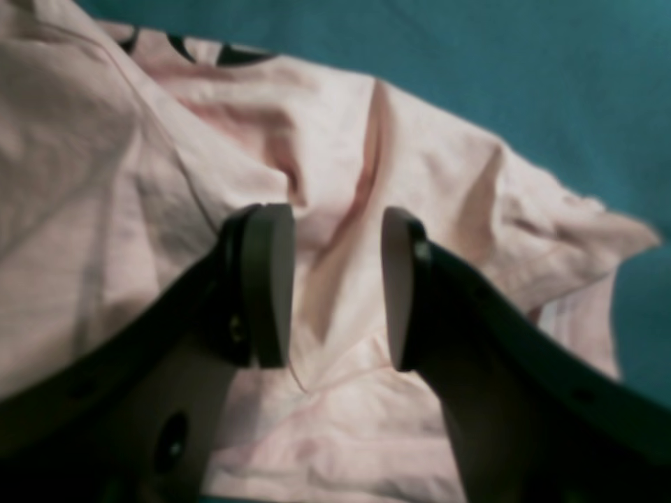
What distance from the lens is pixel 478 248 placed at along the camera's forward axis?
0.535 feet

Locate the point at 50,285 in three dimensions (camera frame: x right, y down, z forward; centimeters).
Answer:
(-11.5, 1.4, 15.3)

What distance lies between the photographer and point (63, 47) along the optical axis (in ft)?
0.539

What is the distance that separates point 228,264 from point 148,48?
0.149 meters

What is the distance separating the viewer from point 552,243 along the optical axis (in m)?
0.153

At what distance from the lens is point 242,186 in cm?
14.7

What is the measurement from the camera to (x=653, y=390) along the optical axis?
0.195 meters

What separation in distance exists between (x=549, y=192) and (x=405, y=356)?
11.2 centimetres

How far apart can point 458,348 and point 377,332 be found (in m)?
0.101

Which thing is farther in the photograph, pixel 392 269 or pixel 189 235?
pixel 189 235

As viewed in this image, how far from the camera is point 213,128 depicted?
0.162 metres

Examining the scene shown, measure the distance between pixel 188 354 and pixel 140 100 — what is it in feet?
0.430

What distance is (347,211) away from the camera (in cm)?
17.0

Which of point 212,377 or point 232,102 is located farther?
point 232,102

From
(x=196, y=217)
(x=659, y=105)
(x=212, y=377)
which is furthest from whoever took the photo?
(x=659, y=105)

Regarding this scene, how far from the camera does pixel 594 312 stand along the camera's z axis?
186 mm

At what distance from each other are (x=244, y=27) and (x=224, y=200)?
0.104 m

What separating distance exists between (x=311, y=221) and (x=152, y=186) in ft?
0.213

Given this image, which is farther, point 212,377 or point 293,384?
point 293,384

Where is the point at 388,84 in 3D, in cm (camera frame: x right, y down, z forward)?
(2.5, -7.9, 18.1)

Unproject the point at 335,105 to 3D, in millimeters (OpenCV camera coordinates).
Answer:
(0, -64, 168)

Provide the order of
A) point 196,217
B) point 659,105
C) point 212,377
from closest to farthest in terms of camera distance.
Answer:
point 212,377, point 196,217, point 659,105

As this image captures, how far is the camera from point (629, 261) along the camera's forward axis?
19.9cm
